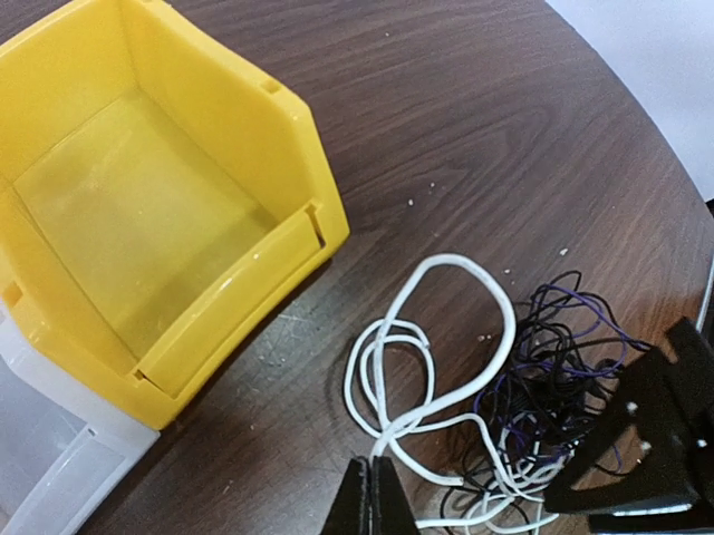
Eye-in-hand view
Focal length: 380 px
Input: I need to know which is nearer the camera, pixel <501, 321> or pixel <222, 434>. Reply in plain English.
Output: Pixel <222, 434> is closer.
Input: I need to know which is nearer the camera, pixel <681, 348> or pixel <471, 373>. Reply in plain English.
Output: Pixel <681, 348> is closer.
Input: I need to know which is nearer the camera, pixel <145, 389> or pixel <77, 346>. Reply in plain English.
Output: Pixel <77, 346> is closer.
